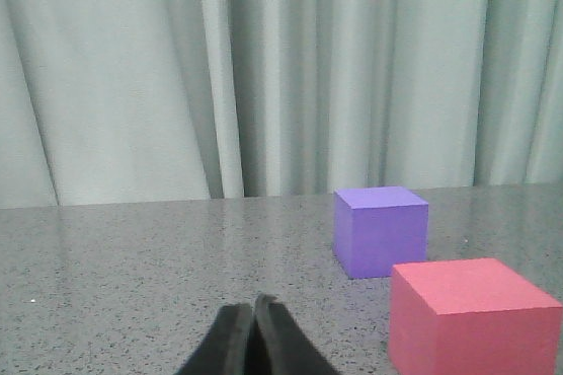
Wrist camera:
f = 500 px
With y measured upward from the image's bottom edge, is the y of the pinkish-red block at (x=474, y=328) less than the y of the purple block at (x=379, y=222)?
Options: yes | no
yes
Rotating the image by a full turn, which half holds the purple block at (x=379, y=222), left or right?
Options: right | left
right
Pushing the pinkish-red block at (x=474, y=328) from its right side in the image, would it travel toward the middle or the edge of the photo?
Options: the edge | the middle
the middle
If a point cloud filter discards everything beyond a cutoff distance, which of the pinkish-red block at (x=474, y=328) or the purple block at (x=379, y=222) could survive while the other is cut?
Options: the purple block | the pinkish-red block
the pinkish-red block
